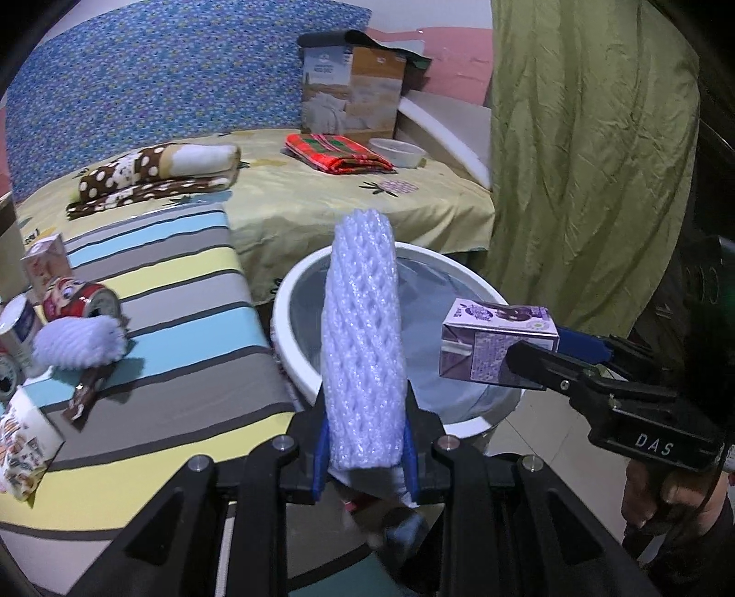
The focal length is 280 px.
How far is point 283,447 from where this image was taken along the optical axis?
7.5 centimetres

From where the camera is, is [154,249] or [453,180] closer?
[154,249]

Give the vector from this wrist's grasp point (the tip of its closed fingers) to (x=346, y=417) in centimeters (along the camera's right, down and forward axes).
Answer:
(-0.5, -0.3, -4.5)

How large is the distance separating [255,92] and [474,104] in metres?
0.99

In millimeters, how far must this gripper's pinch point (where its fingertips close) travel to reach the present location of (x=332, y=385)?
41

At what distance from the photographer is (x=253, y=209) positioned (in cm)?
51.0

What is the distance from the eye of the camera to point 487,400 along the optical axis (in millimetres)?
222

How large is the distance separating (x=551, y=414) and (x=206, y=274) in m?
1.06

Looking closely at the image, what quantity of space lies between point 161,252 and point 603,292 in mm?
1131

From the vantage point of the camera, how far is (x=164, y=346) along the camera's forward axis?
0.590 feet

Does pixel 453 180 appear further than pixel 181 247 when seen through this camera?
Yes

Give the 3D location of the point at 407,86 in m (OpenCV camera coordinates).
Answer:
(0.206, -1.104, 1.010)

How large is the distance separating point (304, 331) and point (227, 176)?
1.758 feet

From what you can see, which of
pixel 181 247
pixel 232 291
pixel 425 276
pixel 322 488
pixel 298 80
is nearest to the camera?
pixel 322 488

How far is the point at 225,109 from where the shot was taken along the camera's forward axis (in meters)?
0.94

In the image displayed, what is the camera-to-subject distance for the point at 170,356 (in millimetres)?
175

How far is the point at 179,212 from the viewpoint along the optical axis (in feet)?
1.07

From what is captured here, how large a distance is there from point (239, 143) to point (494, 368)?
1.24 m

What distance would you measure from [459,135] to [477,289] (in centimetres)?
95.4

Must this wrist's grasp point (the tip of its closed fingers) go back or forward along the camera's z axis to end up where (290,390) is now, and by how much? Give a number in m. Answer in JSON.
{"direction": "forward", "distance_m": 0.061}

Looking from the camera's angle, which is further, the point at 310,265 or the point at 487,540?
the point at 310,265

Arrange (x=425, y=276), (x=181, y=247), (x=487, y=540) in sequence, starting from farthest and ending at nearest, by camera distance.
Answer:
(x=425, y=276) > (x=181, y=247) > (x=487, y=540)

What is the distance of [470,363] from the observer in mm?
156

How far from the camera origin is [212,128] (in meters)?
0.97

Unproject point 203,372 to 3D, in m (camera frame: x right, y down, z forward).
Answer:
(-0.113, 0.038, 0.174)

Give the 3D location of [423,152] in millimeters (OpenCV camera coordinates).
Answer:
(248, -692, 1025)

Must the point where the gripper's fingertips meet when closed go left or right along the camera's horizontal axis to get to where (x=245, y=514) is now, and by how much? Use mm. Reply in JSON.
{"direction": "left", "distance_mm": 27}
